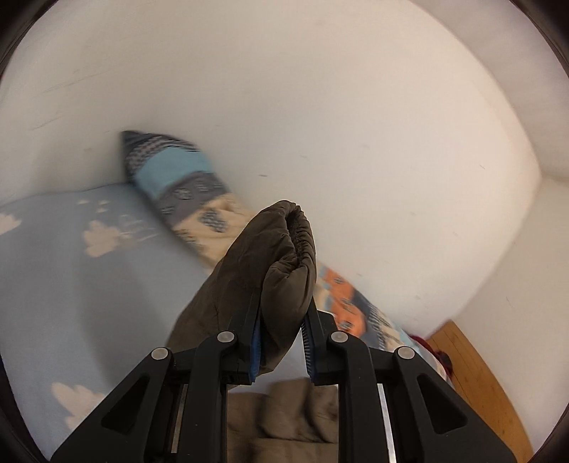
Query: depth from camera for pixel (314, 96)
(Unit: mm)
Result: 908 mm
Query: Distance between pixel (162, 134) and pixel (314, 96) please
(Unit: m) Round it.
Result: 0.72 m
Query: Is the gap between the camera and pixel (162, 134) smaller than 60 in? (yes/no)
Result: yes
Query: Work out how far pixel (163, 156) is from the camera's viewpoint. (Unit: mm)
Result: 575 mm
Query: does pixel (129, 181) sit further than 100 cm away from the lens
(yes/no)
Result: no
